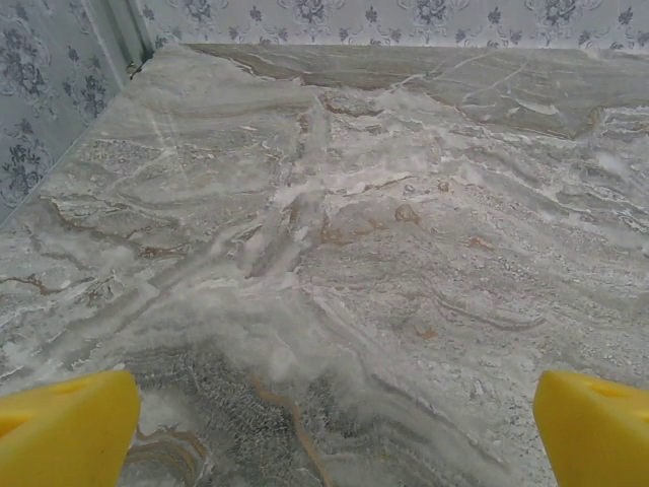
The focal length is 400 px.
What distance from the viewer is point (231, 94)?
0.33 metres

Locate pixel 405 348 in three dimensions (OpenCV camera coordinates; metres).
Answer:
(0.033, 0.046, 0.176)

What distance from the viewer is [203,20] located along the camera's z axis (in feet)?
1.35

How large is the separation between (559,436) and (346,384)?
9.4 cm

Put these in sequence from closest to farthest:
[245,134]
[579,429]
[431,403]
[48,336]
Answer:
[579,429]
[431,403]
[48,336]
[245,134]

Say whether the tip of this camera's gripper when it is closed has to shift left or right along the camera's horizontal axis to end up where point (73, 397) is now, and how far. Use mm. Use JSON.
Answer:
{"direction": "left", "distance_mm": 50}

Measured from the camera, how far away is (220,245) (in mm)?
220

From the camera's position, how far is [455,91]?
1.033ft

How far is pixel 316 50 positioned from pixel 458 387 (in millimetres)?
326

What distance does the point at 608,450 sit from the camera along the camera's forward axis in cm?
7.0

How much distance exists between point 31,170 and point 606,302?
417 millimetres

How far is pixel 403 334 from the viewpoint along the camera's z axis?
0.592 feet

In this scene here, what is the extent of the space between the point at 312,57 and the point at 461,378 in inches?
12.20

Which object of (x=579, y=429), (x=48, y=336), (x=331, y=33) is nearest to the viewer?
(x=579, y=429)

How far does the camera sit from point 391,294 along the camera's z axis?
0.637 feet

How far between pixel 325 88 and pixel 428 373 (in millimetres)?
245

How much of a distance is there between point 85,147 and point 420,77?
0.27 meters

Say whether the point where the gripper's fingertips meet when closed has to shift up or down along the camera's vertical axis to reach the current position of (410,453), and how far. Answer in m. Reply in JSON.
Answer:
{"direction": "down", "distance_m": 0.043}

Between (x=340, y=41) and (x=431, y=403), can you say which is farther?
(x=340, y=41)

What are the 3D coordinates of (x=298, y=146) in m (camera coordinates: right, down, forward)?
(-0.021, -0.067, 0.275)

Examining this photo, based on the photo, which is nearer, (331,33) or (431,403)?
(431,403)

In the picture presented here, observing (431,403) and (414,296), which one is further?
(414,296)

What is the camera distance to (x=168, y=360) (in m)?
0.18

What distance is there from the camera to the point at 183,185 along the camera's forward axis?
254mm

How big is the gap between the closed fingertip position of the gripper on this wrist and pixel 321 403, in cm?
7.5

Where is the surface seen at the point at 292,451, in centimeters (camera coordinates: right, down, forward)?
(-1.4, 7.9, 15.0)

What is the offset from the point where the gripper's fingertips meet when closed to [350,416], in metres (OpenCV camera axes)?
(0.007, 0.034, 0.065)
